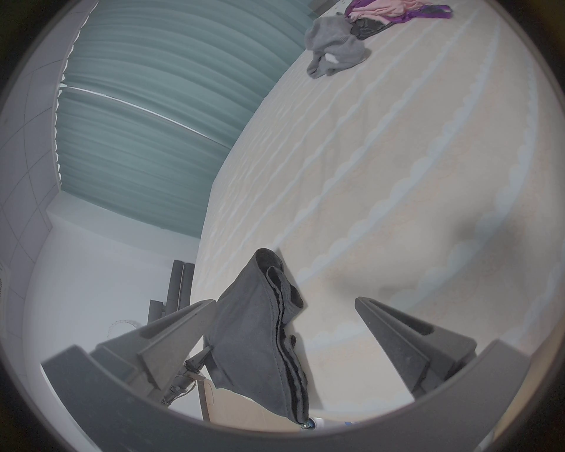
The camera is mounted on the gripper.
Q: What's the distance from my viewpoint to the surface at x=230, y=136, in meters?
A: 1.374 meters
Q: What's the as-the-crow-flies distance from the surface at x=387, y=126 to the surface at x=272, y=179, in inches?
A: 9.4 inches
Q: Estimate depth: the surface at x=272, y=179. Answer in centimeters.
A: 32.6 centimeters
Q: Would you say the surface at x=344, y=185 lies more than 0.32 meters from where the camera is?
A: No
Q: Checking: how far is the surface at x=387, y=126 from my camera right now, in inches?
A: 5.5 inches
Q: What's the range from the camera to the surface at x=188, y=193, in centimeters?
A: 173.4 centimeters
